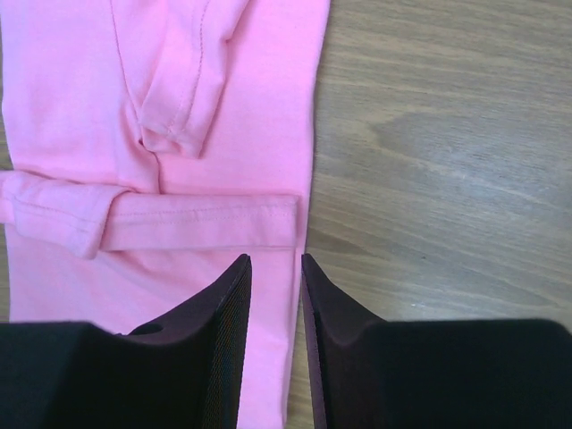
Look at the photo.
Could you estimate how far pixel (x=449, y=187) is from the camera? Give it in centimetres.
20 cm
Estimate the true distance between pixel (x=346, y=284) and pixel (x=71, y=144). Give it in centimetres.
19 cm
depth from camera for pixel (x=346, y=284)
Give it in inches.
9 in
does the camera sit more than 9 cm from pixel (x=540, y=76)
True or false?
True
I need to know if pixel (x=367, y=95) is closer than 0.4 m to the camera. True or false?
True
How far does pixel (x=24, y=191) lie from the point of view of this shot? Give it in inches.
9 in
